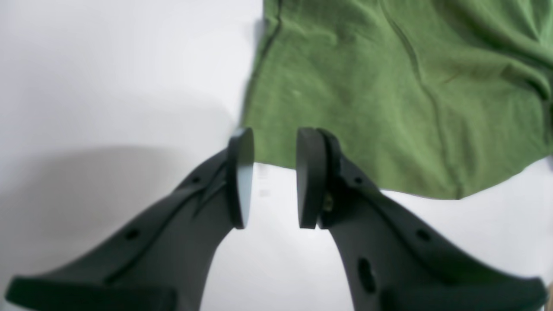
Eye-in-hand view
What's the camera depth reading for the point at (538, 90), in cm? Roughly is fine. About 23 cm
Say the depth of the point at (375, 103). Answer in cm. Roughly is fine. About 18 cm
How far away does the point at (471, 114) sit from the point where this was shot, in cm? Roughly is fine. About 21 cm
Using depth, how far is the point at (386, 168) from the point at (471, 114), in cm? Roughly is fine. About 10 cm
How much further from the camera does the point at (542, 58) appear to be than the point at (133, 152), in cm? Roughly is fine. About 8 cm
